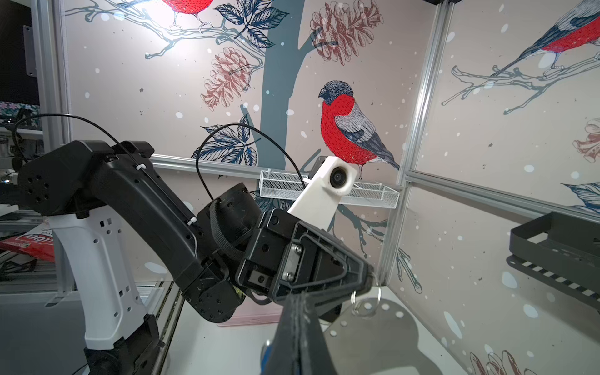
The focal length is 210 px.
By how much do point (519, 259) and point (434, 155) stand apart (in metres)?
0.397

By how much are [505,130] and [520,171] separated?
0.104m

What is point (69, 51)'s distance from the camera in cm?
49.4

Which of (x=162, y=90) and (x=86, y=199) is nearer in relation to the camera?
(x=86, y=199)

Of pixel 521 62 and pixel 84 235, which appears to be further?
pixel 521 62

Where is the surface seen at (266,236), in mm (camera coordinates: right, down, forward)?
(-28, 42, 182)

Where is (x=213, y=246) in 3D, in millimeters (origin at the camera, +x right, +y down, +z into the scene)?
(-105, 71, 257)

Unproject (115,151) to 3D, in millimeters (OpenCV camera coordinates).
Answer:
(-242, -41, 277)

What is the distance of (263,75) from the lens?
617 mm

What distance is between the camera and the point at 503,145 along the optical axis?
1.744 feet

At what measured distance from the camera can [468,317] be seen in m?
0.572

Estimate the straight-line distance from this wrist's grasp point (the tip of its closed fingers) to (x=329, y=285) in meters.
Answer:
0.056

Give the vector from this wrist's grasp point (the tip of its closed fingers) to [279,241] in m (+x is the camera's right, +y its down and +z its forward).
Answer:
(-0.016, -0.004, 0.090)

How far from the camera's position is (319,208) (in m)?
0.209

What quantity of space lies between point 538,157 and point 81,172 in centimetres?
81.9

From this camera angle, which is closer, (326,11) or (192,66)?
(192,66)

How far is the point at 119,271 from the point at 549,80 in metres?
0.898

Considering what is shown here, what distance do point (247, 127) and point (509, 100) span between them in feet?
2.268

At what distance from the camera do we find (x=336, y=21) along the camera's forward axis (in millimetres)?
637

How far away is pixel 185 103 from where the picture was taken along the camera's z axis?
580 mm

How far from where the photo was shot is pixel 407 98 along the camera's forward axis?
0.746m

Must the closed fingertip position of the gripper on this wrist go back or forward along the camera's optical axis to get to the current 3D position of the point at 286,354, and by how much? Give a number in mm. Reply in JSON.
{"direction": "back", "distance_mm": 32}

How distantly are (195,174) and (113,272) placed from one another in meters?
0.352

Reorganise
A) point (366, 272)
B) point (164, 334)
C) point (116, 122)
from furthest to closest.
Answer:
point (116, 122) > point (164, 334) > point (366, 272)

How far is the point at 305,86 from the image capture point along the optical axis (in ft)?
2.145

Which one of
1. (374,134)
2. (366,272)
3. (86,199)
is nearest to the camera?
(366,272)

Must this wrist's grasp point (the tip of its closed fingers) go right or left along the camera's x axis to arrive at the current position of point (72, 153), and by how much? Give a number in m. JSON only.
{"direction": "left", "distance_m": 0.256}
